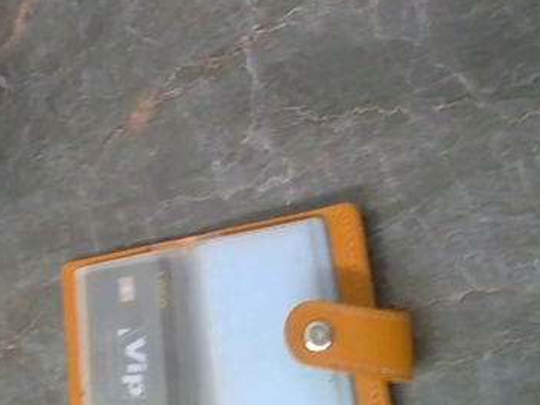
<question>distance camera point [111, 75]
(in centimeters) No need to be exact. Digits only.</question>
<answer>29</answer>
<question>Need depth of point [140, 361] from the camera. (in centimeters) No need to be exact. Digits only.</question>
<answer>25</answer>
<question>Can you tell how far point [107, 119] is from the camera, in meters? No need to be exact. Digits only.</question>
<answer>0.29</answer>
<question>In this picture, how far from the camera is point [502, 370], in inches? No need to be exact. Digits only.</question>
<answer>8</answer>
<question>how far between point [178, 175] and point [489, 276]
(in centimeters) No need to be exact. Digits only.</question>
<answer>13</answer>
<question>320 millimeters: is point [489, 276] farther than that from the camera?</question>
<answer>No</answer>
